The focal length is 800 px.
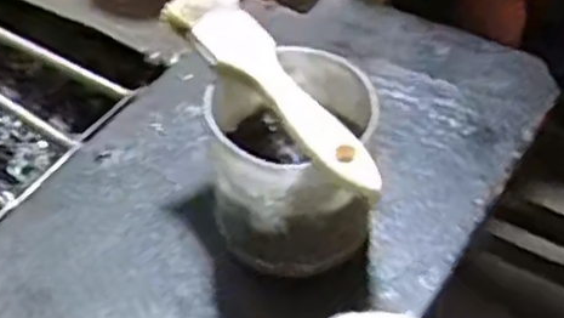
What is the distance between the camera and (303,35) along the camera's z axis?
0.618m

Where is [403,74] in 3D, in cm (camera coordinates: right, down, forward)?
(8.5, -5.9, 56.6)

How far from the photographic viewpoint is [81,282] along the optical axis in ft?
1.482

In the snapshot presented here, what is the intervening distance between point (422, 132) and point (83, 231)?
0.744ft

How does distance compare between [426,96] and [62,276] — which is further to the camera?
[426,96]

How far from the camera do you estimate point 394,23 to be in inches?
23.18

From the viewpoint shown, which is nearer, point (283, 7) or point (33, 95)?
point (283, 7)

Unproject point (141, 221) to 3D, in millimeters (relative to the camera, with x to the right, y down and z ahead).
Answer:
(-85, 38, 484)

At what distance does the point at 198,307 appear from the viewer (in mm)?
436

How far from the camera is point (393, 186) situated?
1.587ft

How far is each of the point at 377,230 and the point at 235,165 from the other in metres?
0.114

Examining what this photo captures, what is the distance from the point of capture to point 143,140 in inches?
20.65

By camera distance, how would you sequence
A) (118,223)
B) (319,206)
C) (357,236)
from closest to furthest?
(319,206) → (357,236) → (118,223)

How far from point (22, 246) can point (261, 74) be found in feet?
0.604

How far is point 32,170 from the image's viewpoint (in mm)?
669

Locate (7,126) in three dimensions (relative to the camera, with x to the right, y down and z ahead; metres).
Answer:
(-0.235, -0.028, 0.683)

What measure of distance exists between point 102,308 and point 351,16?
298mm

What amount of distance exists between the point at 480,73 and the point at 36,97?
1.307ft

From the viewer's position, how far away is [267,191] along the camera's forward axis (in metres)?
0.389

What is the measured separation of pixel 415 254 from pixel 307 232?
0.267 feet

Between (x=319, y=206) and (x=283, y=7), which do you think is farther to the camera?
(x=283, y=7)

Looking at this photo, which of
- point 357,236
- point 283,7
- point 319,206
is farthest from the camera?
point 283,7

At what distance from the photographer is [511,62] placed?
555 millimetres
